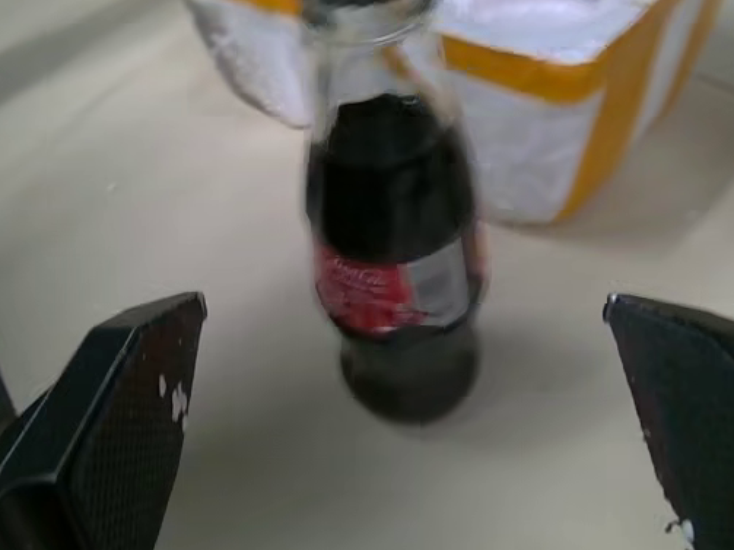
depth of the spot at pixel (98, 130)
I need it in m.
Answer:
0.377 m
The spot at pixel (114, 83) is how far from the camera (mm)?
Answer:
406 mm
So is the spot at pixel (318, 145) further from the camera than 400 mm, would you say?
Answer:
nope
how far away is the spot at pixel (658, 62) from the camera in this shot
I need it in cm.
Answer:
25.8 cm
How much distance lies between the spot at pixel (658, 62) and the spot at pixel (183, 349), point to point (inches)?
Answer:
10.0 in
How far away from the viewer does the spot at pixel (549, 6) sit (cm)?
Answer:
25.3 cm
